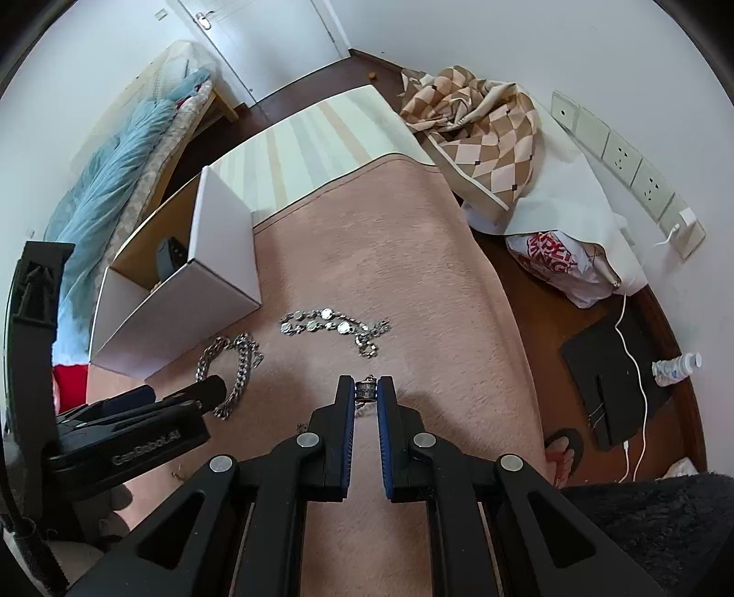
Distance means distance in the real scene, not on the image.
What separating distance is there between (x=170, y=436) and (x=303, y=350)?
0.325 ft

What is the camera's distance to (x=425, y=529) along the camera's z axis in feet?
0.371

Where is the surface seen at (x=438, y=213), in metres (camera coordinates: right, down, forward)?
(0.052, -0.069, 0.186)

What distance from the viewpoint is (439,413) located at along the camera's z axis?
13.6 centimetres

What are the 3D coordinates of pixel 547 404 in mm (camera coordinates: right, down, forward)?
(366, 185, 462)

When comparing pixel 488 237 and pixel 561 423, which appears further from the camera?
pixel 488 237

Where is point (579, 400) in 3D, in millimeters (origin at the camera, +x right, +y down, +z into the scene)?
(440, 179, 435)

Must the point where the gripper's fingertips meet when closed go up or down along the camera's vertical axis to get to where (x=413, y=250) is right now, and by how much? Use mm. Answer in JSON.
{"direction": "up", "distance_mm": 76}

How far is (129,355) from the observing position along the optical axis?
18.3 cm

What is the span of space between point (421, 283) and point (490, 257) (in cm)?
53.5

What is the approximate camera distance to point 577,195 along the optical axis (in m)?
0.404

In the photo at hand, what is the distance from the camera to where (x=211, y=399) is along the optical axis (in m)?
0.150

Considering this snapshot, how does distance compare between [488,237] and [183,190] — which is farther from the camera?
[488,237]

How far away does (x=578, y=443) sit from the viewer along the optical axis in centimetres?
40.4

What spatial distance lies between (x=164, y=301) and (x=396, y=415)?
0.164 meters

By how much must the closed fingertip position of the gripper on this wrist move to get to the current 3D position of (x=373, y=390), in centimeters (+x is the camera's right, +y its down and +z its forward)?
(0.3, 0.1, 0.4)

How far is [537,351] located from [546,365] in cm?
3.5

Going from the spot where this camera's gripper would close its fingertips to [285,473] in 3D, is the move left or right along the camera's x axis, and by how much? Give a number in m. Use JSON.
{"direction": "left", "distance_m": 0.021}

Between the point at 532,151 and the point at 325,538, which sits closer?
the point at 325,538

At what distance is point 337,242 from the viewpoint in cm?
20.1

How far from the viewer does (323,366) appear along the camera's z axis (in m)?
0.168

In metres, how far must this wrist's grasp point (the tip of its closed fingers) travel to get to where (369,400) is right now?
0.011

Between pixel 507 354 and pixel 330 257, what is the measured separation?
0.438 ft

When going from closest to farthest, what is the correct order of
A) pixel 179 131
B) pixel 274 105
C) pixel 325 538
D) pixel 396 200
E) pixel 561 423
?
pixel 325 538 < pixel 396 200 < pixel 561 423 < pixel 179 131 < pixel 274 105

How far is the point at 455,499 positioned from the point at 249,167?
0.375 meters

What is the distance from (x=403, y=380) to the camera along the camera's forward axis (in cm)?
14.9

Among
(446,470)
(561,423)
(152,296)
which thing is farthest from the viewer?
(561,423)
